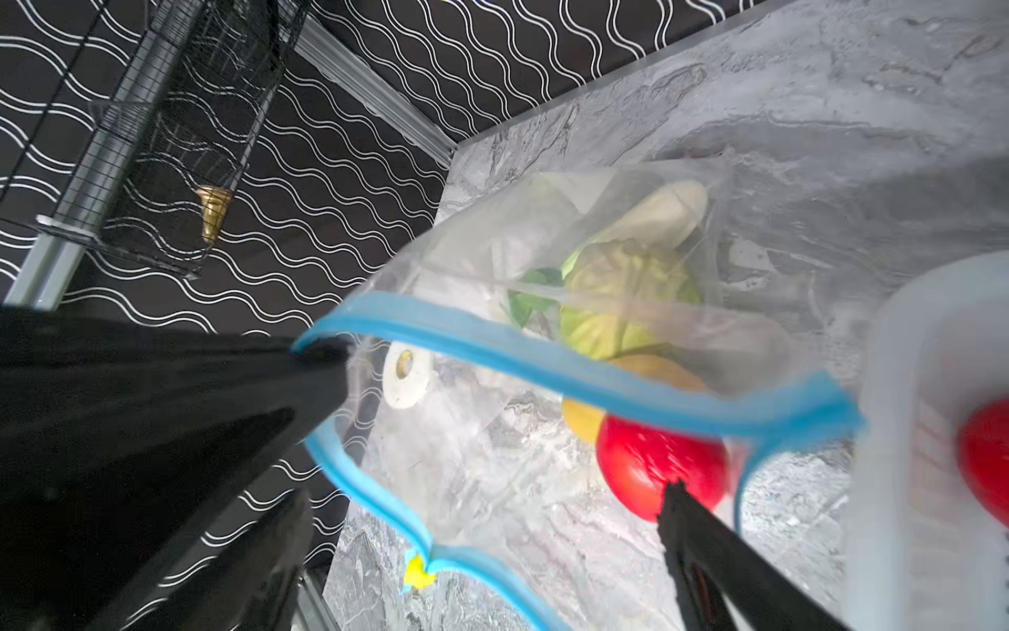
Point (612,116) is 0.0 centimetres above the table.
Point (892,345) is 10.5 centimetres above the table.
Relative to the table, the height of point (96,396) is 30.4 centimetres.
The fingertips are 22.5 centimetres off the table.
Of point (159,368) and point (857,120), point (159,368) is higher.
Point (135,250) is 33.3 centimetres above the table.
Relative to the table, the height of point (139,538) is 28.9 centimetres.
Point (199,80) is 34.5 centimetres above the table.
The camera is 30.2 centimetres above the table.
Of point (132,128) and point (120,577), point (120,577) is lower.
